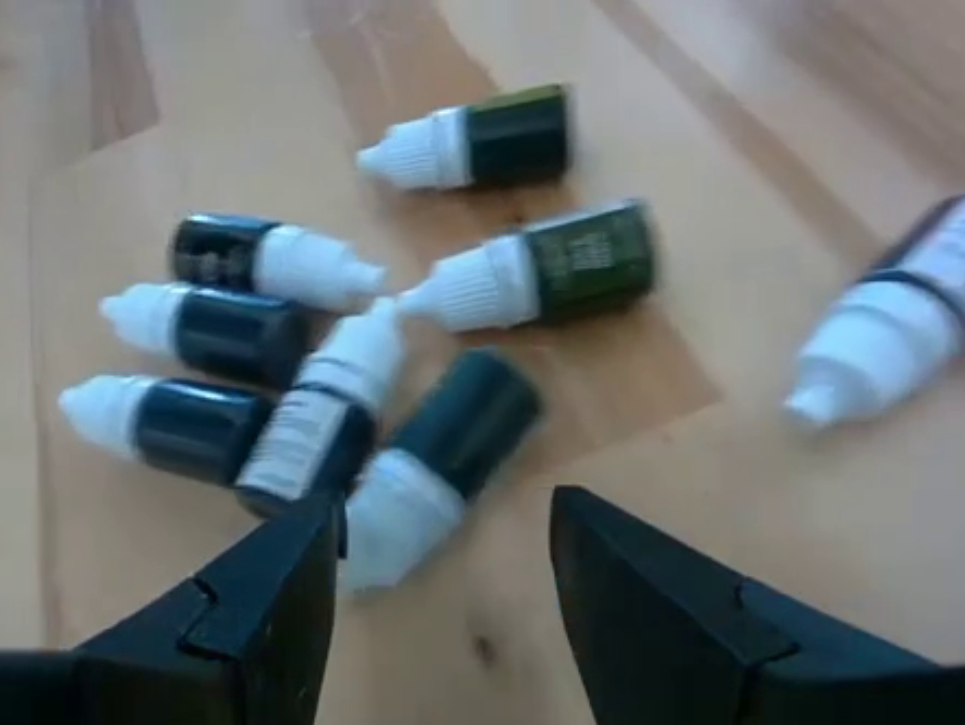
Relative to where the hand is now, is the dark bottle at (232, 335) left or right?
left
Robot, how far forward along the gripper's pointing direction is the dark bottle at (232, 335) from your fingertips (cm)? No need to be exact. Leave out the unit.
4
